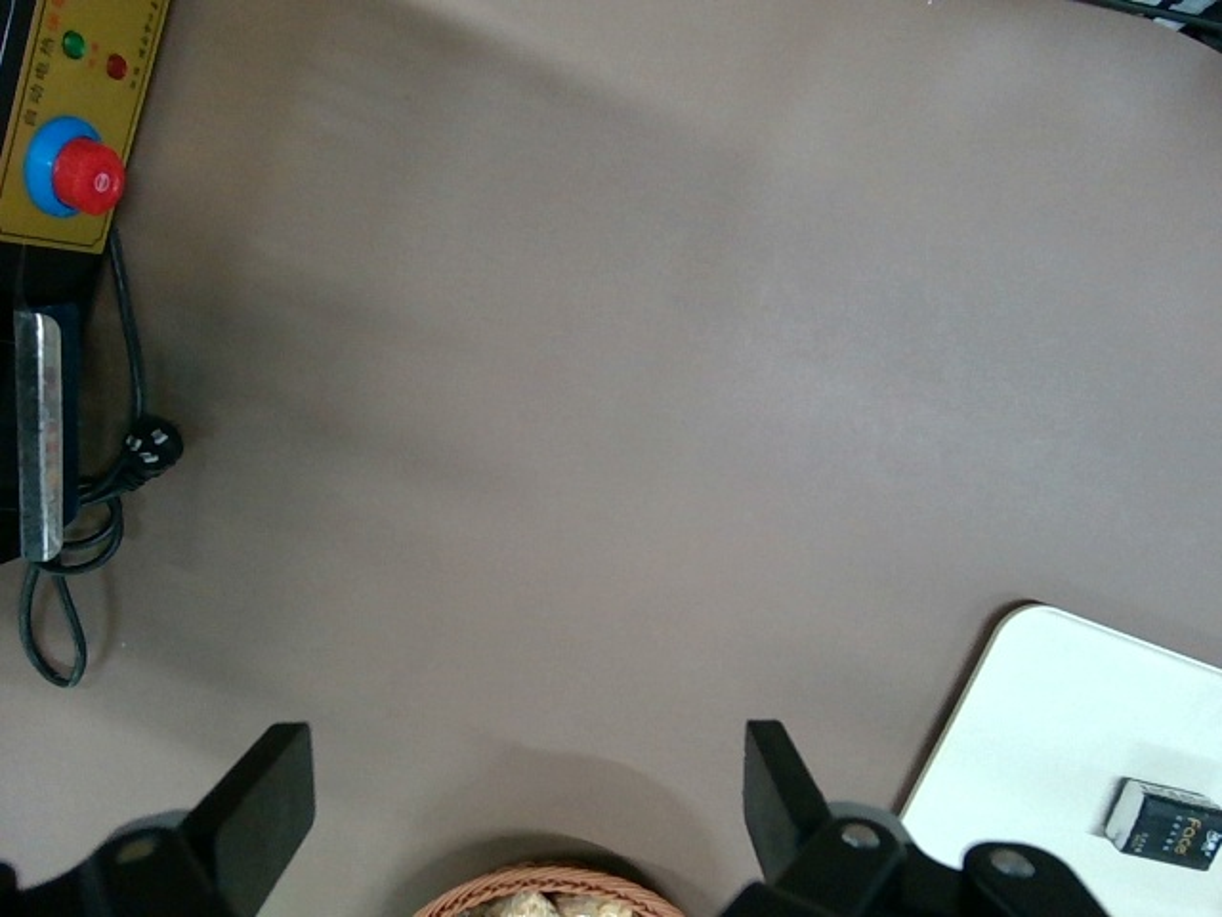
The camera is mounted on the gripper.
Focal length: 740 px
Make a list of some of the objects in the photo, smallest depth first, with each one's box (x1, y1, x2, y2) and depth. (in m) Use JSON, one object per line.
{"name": "yellow control box", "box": [0, 0, 168, 252], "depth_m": 0.416}
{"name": "black power cable", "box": [19, 229, 183, 688], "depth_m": 0.487}
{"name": "wicker basket", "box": [414, 864, 684, 917], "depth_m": 0.524}
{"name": "small black box", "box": [1106, 778, 1222, 871], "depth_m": 0.531}
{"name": "white board", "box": [903, 606, 1222, 917], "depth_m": 0.536}

